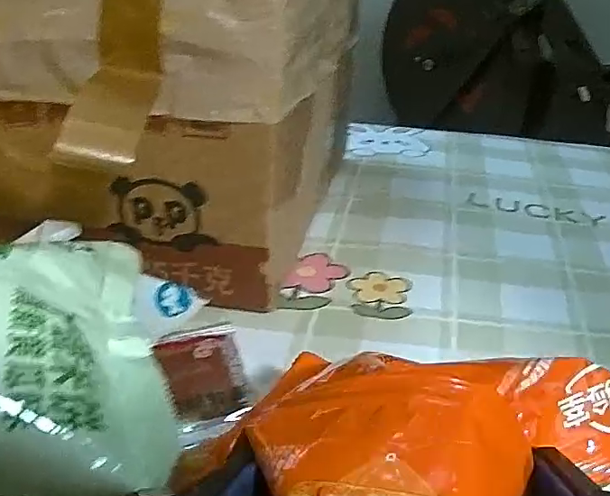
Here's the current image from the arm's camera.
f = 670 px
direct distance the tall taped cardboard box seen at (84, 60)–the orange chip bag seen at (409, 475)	23 cm
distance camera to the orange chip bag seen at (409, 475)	10 cm
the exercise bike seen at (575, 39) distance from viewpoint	116 cm
